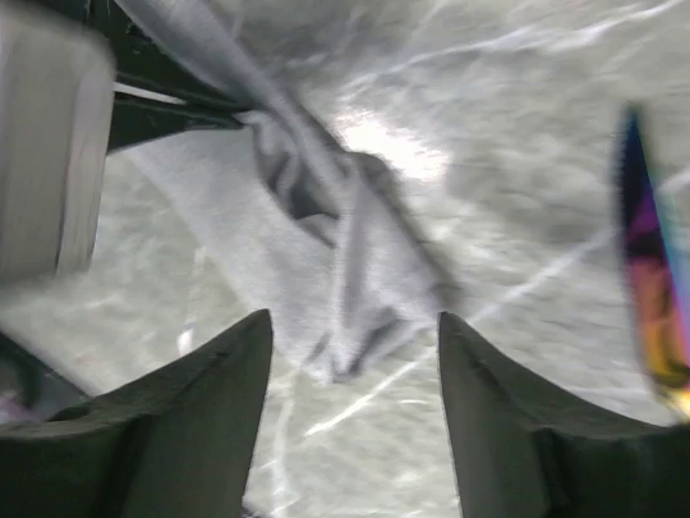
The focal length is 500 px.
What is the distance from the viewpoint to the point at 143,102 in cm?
16.9

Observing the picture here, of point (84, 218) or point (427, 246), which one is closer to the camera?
point (84, 218)

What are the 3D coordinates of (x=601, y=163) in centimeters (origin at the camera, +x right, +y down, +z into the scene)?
(9.3, -3.5, 17.8)

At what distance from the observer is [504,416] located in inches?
2.98

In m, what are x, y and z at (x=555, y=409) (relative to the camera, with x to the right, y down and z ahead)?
(0.033, 0.024, 0.077)

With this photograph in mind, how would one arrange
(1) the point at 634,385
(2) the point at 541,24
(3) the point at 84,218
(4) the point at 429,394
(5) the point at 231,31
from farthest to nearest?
(4) the point at 429,394 → (5) the point at 231,31 → (1) the point at 634,385 → (2) the point at 541,24 → (3) the point at 84,218

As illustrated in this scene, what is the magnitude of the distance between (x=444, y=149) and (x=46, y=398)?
42.0 cm

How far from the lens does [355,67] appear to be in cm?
20.7

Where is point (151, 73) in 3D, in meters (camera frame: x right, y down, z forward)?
(-0.063, -0.061, 0.168)

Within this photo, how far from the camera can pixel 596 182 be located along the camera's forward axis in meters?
0.181

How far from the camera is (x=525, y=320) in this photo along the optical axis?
21.4 centimetres

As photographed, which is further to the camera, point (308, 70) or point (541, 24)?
point (308, 70)

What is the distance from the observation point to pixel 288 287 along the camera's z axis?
0.253 m

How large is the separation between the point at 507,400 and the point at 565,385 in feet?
0.512

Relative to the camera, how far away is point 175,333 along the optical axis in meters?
0.330

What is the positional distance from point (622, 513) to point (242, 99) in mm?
229

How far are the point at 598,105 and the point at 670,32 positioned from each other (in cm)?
2.9

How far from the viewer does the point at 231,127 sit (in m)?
0.220

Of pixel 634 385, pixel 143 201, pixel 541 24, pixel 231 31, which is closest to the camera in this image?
pixel 541 24

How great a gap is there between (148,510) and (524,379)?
0.218 feet

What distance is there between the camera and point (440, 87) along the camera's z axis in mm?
194

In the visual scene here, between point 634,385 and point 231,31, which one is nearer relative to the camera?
point 634,385

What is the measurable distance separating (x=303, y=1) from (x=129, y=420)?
0.612 feet
